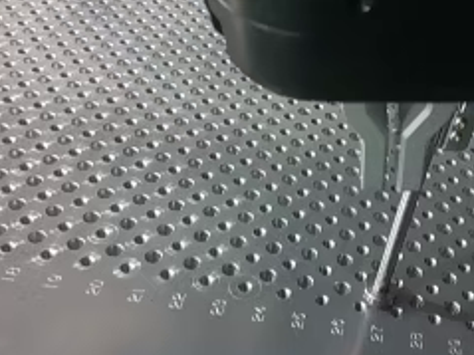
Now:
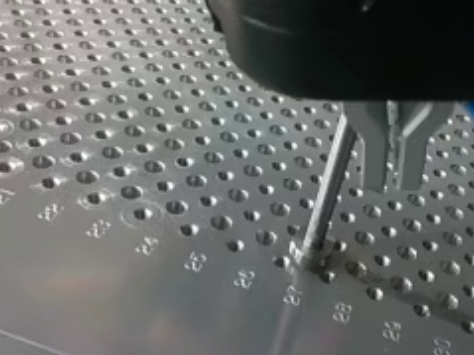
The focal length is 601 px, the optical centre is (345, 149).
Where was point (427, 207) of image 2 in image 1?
[453, 233]
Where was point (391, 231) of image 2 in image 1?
[432, 261]
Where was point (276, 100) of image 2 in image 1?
[309, 154]
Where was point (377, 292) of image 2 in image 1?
[436, 317]
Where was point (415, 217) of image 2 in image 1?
[447, 244]
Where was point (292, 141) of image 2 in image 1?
[334, 194]
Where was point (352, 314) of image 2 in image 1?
[423, 340]
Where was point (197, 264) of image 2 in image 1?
[300, 322]
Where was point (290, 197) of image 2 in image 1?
[348, 247]
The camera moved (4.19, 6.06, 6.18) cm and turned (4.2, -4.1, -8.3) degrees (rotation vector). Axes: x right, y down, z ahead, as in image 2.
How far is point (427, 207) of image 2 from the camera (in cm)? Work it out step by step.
Same point in image 1: (453, 233)
Lens distortion: small
Without the rotation = (453, 233) rotated by (-4.2, 4.1, 8.3) degrees = (483, 298)
Parallax in y = 298 - 207 = 91 px
Pixels from centre = 298 - 149 = 149 px
Depth = (focal length · move down - pixels from centre · move ahead) / parallax = (601 · 6.06 - 149 · 6.18) / 91 = (3642.06 - 920.82) / 91 = 2721.24 / 91 = 29.9 cm
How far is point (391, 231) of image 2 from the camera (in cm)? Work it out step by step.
Same point in image 1: (432, 261)
Lens distortion: small
Without the rotation = (432, 261) rotated by (-4.2, 4.1, 8.3) degrees = (457, 324)
Parallax in y = 324 - 231 = 93 px
Pixels from centre = 324 - 149 = 175 px
Depth = (focal length · move down - pixels from centre · move ahead) / parallax = (601 · 6.06 - 175 · 6.18) / 93 = (3642.06 - 1081.5) / 93 = 2560.56 / 93 = 27.5 cm
